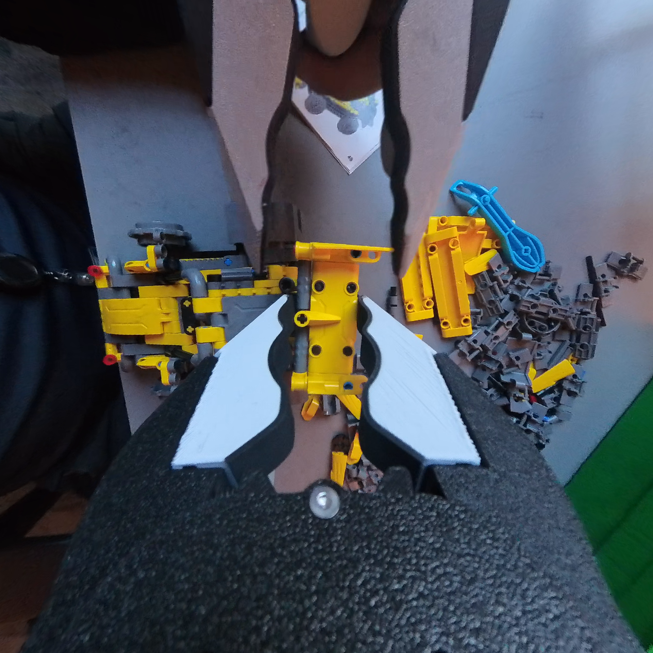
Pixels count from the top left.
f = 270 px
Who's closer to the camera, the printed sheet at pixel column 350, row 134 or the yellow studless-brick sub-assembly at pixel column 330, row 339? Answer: Looks like the yellow studless-brick sub-assembly.
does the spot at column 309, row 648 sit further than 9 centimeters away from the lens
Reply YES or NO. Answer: NO
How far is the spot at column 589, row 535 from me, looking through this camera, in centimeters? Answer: 23.0 centimeters, roughly.
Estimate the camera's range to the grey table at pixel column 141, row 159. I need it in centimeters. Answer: About 21.3 centimeters.
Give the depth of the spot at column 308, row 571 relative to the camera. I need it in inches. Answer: Looks like 1.7 inches.
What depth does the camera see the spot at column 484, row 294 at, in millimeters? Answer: It's 231 millimeters away.
